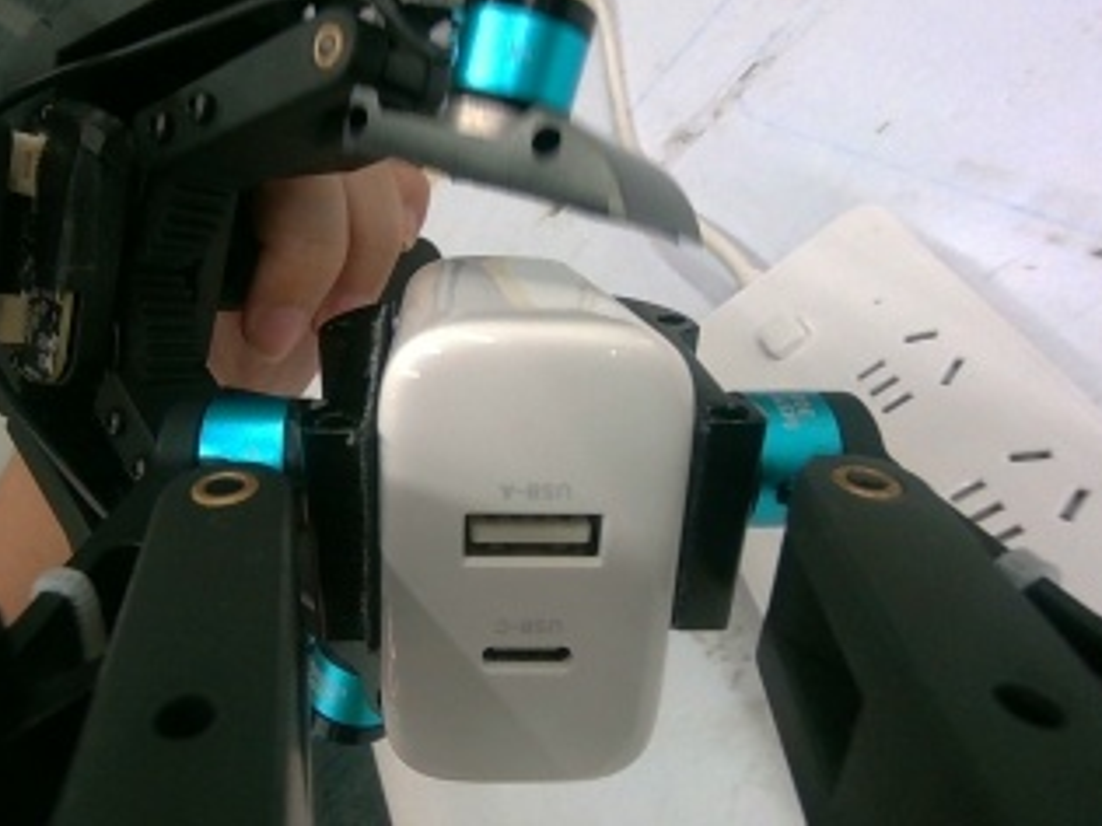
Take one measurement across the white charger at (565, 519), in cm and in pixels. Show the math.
Physical size ≈ 3.3 cm
Edge pixels: (383, 519), (683, 519)
Apparent size = 683 − 383 = 300 px
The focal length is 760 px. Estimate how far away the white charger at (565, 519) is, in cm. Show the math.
Distance from the camera = focal length × physical size ÷ apparent size = 760 × 3.3 ÷ 300 = 8.4 cm
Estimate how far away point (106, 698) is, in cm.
5.2
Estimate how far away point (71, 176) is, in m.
0.129
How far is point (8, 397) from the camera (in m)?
0.145
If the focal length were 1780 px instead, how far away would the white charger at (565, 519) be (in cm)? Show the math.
Distance from the camera = focal length × physical size ÷ apparent size = 1780 × 3.3 ÷ 300 = 19.6 cm
